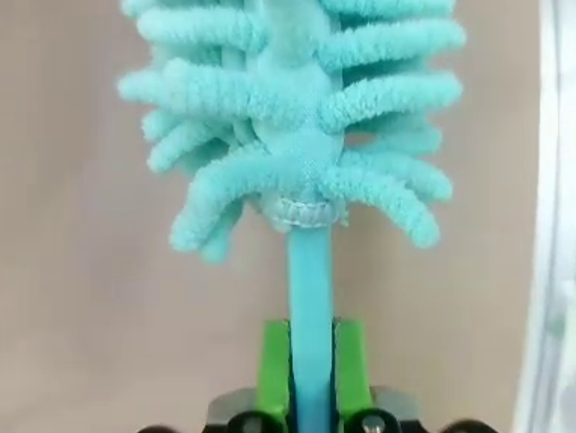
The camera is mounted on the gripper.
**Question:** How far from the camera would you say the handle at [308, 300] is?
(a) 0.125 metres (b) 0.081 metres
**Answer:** a

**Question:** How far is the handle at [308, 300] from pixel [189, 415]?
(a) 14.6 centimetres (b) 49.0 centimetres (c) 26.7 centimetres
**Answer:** c

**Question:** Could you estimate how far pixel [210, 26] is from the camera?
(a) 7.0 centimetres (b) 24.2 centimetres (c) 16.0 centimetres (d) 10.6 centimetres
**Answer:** d

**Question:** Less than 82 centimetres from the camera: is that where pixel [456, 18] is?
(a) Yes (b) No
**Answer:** a

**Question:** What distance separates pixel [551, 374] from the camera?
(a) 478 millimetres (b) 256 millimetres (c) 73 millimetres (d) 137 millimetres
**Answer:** a

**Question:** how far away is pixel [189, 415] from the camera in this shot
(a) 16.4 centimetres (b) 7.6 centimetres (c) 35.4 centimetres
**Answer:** c

